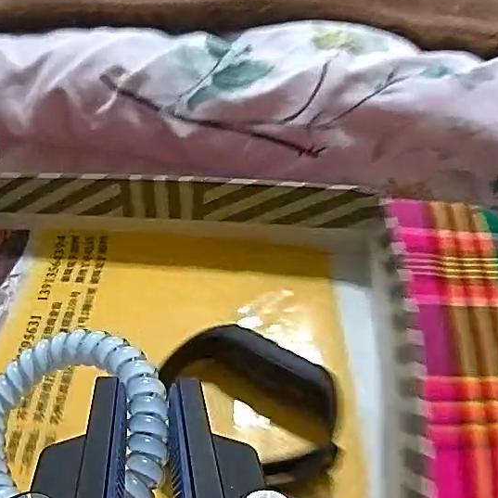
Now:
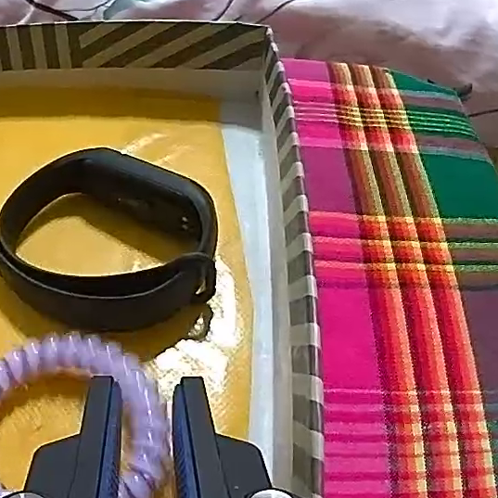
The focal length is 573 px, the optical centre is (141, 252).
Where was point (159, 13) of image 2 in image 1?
[243, 108]
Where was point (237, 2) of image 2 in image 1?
[319, 97]
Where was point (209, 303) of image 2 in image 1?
[330, 474]
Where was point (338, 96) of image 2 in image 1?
[436, 245]
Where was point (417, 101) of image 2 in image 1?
out of view
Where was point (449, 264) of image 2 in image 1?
out of view
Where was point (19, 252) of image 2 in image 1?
hidden
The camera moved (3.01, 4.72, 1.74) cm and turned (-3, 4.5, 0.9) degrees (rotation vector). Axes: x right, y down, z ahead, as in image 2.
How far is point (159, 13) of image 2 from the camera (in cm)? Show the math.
Match in image 1: (243, 108)
Lens distortion: too large to triangulate
Depth: about 42.2 cm
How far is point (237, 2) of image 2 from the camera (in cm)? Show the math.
Match in image 1: (319, 97)
Lens distortion: too large to triangulate
Depth: about 40.9 cm
